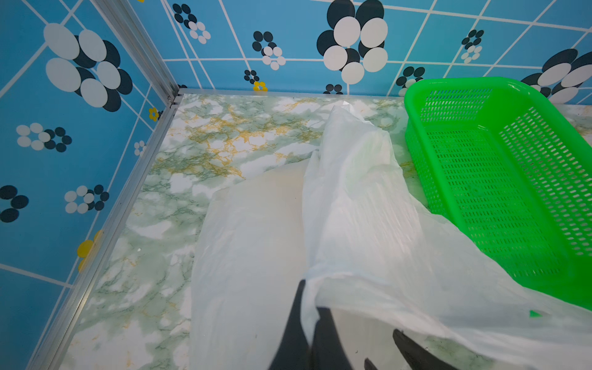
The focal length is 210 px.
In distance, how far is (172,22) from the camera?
42.8cm

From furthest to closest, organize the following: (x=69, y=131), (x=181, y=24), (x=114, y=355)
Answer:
(x=181, y=24), (x=69, y=131), (x=114, y=355)

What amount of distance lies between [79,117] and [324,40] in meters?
0.474

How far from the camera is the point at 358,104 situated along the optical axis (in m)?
0.505

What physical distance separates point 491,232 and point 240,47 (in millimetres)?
602

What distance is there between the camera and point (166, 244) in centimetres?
34.5

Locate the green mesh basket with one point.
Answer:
(413,106)

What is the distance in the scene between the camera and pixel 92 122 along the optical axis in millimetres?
376

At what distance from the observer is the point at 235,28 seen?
434 millimetres

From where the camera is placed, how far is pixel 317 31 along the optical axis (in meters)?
0.434

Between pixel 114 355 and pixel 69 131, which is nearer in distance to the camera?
pixel 114 355

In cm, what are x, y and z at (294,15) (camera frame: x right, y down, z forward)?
(-3.0, -29.1, 41.1)

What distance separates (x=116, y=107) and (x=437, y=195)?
62.5 centimetres

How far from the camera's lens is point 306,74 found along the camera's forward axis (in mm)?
512

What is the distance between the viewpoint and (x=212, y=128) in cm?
46.5

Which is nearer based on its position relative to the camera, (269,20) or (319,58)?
(269,20)

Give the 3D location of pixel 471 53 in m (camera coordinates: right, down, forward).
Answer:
(0.358, -0.245, 0.456)

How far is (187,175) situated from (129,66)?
26.7cm
